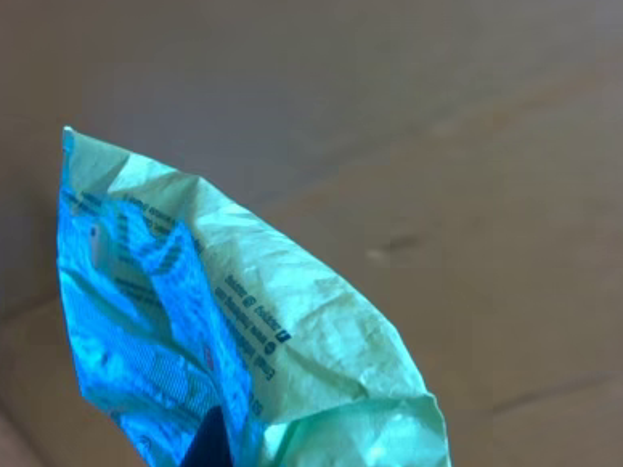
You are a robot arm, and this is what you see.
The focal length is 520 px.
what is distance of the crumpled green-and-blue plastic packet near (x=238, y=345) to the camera 79 millimetres from the camera.
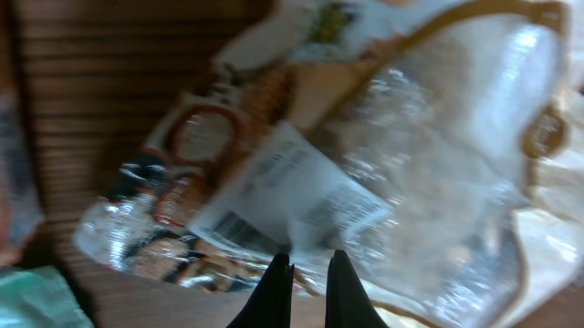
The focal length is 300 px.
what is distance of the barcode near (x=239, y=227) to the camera 100 millimetres from the camera.
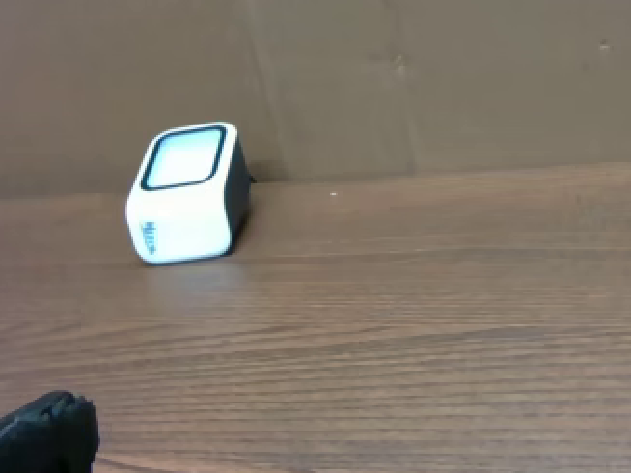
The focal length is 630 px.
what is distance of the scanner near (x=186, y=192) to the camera 566 millimetres from the camera.
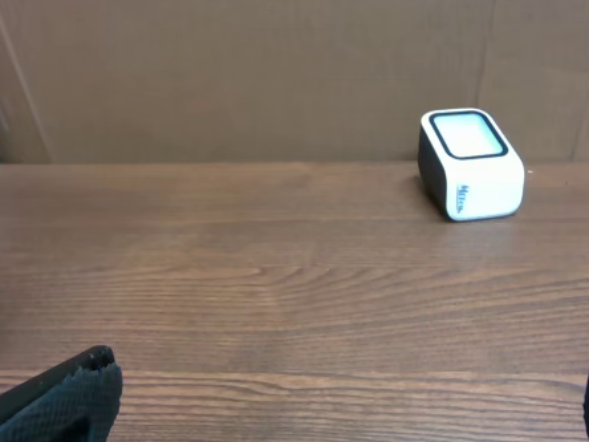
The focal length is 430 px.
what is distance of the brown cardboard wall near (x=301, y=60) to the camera 571 millimetres from the camera.
